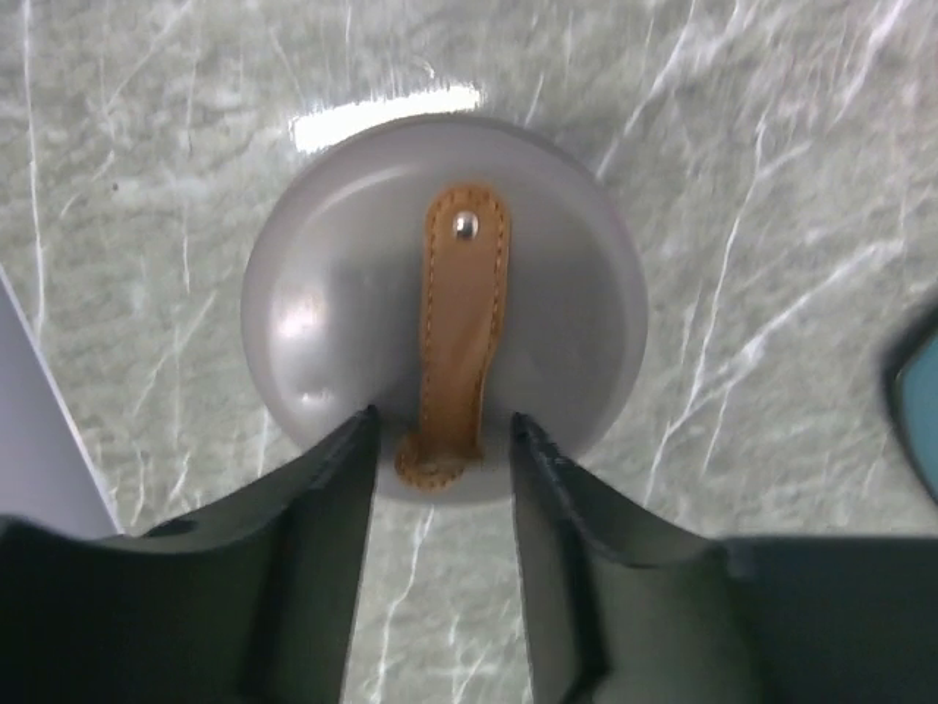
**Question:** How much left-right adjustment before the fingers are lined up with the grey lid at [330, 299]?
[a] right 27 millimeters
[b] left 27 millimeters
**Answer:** b

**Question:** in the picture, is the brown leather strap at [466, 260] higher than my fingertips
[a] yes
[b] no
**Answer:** a

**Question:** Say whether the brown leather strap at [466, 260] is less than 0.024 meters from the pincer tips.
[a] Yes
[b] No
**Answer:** b

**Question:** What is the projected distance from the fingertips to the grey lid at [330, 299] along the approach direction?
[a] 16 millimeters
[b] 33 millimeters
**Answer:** a

